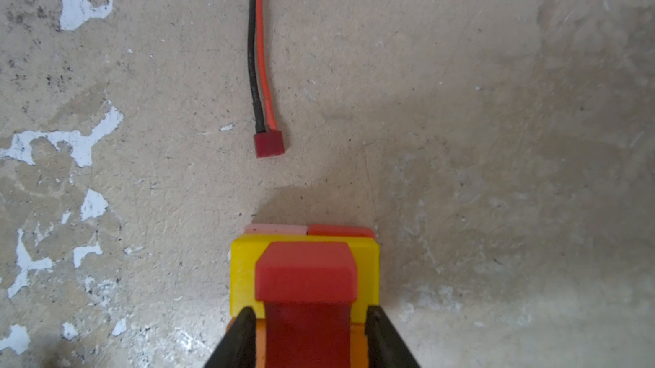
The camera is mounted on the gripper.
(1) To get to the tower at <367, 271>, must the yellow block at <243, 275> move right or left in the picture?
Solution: right
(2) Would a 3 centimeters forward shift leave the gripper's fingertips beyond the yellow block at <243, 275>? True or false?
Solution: true
